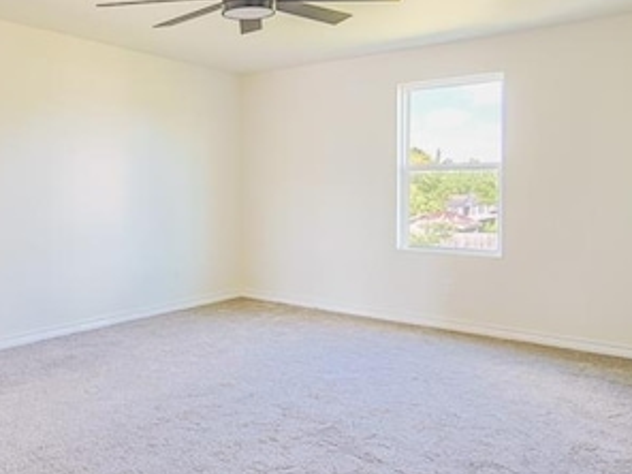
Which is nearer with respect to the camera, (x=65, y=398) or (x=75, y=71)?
(x=65, y=398)

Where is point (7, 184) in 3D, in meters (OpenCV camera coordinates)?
(-2.36, -0.40, 4.44)

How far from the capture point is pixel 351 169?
20.1 ft

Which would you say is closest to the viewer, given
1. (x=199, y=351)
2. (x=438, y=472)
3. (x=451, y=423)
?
(x=438, y=472)

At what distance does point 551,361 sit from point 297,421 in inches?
86.5

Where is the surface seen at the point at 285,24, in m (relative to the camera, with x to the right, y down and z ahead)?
(-0.25, -1.63, 4.68)

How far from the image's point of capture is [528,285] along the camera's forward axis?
5.32 meters

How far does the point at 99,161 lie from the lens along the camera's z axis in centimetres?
517

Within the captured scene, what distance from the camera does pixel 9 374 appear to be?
3.89 metres

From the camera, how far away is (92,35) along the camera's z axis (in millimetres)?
4809

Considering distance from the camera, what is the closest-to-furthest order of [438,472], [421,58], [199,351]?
[438,472]
[199,351]
[421,58]

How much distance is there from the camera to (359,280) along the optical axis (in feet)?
20.1

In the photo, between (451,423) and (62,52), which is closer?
(451,423)

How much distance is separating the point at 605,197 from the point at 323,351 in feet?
7.74

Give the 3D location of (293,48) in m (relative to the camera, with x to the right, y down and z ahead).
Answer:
(-0.22, -1.69, 5.49)

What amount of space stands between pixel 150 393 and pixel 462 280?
2.98 meters

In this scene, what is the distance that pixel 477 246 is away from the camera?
5.63m

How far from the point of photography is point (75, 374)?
156 inches

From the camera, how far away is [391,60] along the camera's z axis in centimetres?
580

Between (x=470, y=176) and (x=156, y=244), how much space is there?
290cm

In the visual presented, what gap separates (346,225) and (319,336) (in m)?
1.33

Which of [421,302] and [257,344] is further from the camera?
[421,302]

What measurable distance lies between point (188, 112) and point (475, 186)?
9.11 feet
